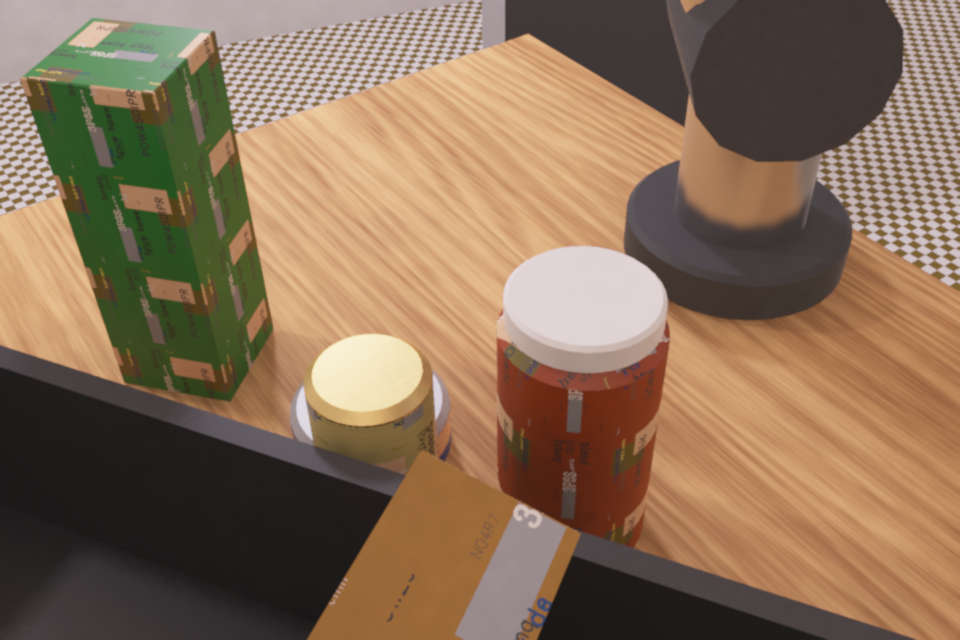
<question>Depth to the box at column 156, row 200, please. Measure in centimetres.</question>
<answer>50.4 cm</answer>
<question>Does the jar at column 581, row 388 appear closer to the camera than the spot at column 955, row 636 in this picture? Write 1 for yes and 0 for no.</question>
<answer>1</answer>
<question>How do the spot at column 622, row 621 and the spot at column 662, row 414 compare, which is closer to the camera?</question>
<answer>the spot at column 622, row 621</answer>
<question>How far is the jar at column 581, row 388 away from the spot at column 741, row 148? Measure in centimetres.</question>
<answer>22.4 cm</answer>
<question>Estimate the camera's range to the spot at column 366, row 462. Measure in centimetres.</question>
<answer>41.8 cm</answer>
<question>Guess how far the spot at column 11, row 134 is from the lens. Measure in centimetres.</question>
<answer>242.4 cm</answer>
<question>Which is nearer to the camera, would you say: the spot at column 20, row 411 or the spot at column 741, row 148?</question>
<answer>the spot at column 20, row 411</answer>
